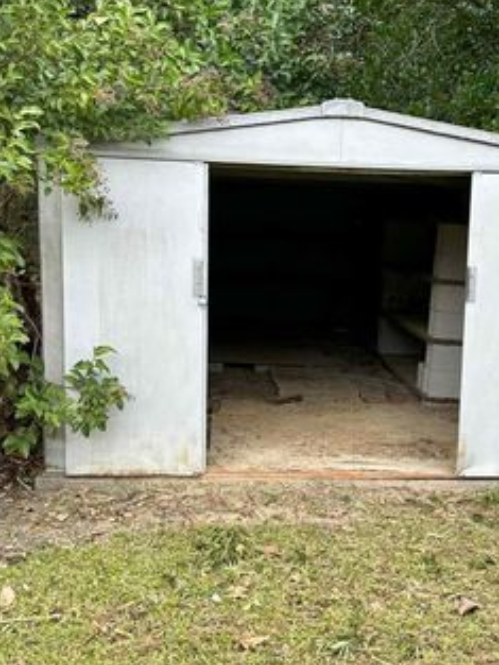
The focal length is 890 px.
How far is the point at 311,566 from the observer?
3.70 meters

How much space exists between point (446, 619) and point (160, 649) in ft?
3.45

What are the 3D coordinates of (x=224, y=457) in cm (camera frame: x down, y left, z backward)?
(72, 14, -511)

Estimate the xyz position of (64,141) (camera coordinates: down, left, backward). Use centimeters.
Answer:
(-83, 79, -398)

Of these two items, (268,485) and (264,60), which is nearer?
(268,485)

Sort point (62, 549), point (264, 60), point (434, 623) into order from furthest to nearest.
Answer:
point (264, 60)
point (62, 549)
point (434, 623)

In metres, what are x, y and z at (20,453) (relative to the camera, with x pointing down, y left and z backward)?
(0.64, 1.19, -4.77)

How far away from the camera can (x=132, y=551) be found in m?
3.86

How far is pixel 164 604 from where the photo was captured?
334cm

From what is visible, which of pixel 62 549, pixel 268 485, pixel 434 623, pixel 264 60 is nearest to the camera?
pixel 434 623

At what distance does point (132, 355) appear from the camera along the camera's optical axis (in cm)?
464

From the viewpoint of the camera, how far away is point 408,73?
20.0 ft

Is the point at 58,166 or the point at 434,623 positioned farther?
the point at 58,166

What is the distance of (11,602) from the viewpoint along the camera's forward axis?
3378mm

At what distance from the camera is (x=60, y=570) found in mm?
3662

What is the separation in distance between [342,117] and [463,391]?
1582mm

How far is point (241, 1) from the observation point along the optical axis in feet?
19.4

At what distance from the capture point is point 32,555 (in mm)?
3828

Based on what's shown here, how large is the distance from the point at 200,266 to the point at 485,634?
7.68ft

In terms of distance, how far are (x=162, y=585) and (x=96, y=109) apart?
211cm

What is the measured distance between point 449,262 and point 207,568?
11.3 feet

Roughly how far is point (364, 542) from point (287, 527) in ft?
1.26
